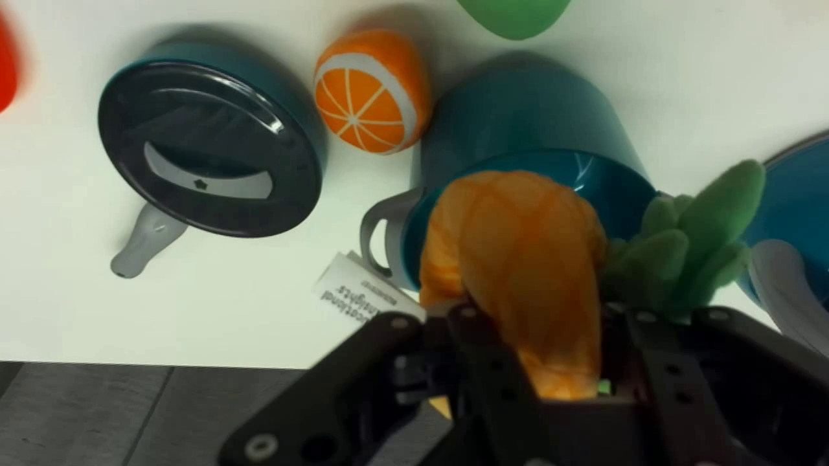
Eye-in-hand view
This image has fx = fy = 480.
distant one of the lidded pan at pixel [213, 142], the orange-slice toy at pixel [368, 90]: The lidded pan
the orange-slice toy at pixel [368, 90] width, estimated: 50 mm
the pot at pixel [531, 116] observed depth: 188 mm
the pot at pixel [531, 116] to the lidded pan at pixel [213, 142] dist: 150 mm
